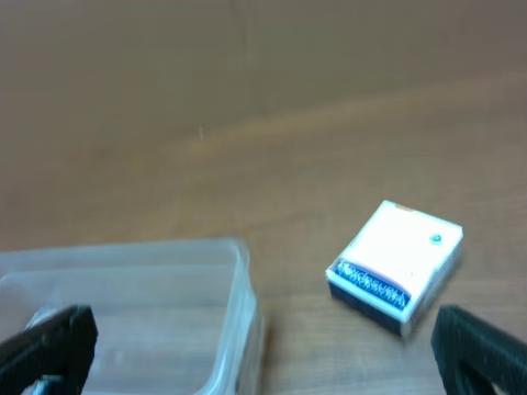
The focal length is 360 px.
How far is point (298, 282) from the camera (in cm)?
37.5
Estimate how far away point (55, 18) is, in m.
0.544
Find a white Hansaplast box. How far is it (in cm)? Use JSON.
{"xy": [390, 269], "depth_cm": 31.3}
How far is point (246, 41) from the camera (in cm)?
55.1
